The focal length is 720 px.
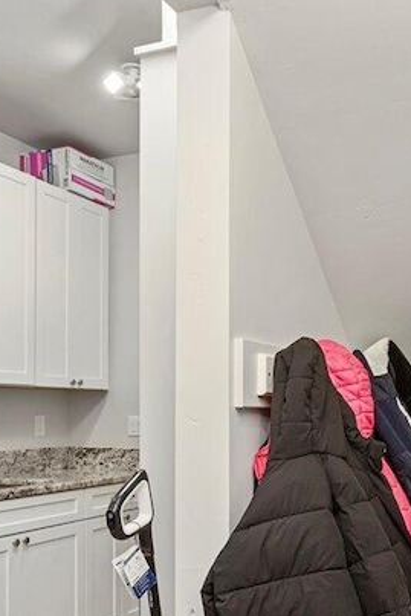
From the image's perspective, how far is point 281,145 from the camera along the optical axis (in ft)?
5.52

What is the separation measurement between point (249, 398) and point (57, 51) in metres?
2.09

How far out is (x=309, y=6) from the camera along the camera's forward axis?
4.71ft

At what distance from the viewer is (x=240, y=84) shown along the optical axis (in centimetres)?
151

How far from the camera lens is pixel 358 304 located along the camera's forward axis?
78.3 inches

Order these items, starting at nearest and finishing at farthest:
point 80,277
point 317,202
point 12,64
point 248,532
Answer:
point 248,532 < point 317,202 < point 12,64 < point 80,277

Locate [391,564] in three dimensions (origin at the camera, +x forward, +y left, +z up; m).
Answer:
(1.22, -0.33, -0.46)

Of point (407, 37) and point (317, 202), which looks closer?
point (407, 37)

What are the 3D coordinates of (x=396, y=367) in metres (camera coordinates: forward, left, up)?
(1.97, -0.54, -0.17)

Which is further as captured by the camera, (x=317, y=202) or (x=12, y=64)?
(x=12, y=64)

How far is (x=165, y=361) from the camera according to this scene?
177 cm

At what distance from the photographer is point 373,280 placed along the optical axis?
1904 millimetres

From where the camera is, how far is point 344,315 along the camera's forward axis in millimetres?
2032

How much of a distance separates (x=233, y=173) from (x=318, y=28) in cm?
33

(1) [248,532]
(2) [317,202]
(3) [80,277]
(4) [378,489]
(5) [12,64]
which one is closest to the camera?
(1) [248,532]

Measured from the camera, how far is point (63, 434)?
165 inches

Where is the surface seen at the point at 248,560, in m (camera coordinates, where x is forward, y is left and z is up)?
(1.21, -0.07, -0.44)

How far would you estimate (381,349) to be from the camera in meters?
1.96

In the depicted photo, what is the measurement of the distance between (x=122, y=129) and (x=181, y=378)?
104 inches

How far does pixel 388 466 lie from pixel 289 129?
818 millimetres

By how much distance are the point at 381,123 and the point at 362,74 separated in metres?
0.12

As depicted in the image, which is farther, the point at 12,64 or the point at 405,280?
the point at 12,64

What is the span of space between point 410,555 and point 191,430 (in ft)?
1.85
